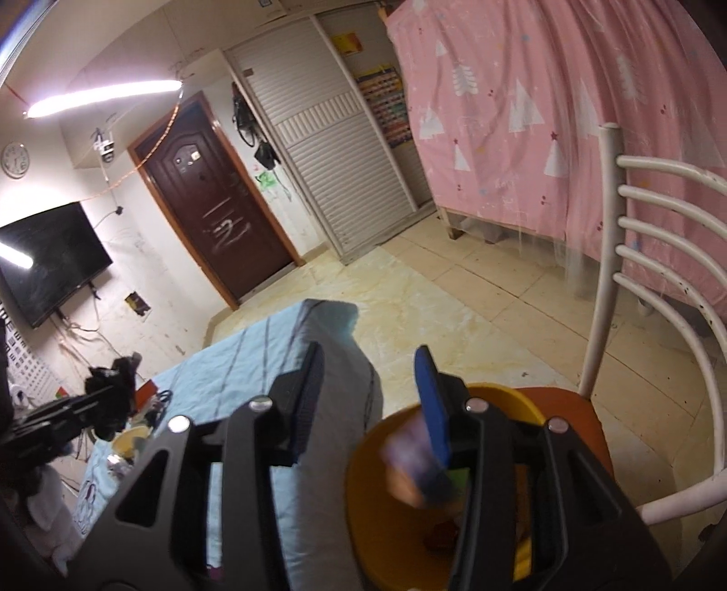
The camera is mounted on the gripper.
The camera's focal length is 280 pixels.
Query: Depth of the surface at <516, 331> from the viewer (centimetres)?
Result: 104.2 cm.
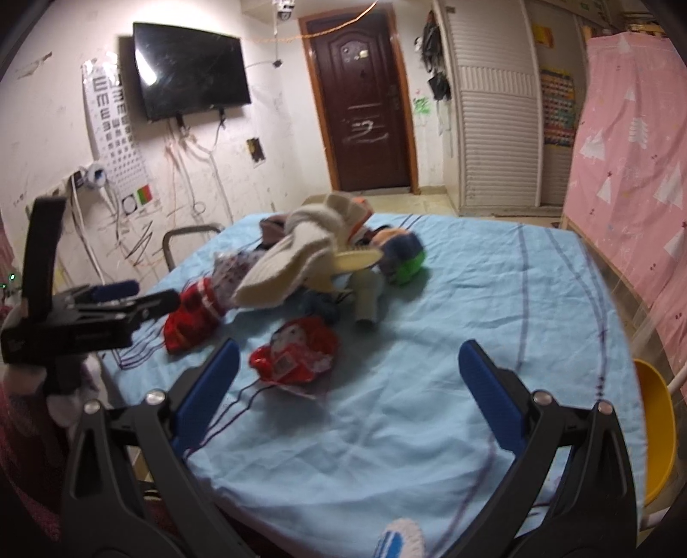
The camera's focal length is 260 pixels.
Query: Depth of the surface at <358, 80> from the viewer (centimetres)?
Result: 212.0 cm.
